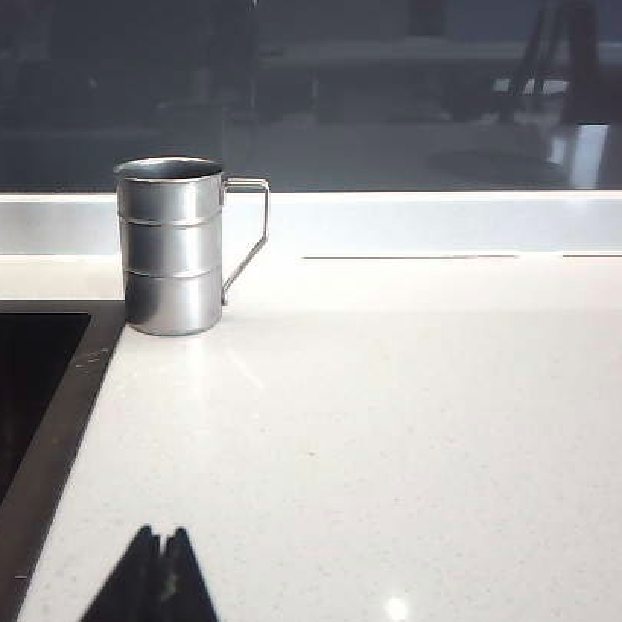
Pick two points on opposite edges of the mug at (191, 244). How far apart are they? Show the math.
Actual size ≈ 12.3 cm
Edges: (191, 158), (191, 332)
Size in the image = 332 - 158 = 174 px
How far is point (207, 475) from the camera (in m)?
0.319
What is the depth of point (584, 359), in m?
0.428
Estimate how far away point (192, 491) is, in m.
0.309
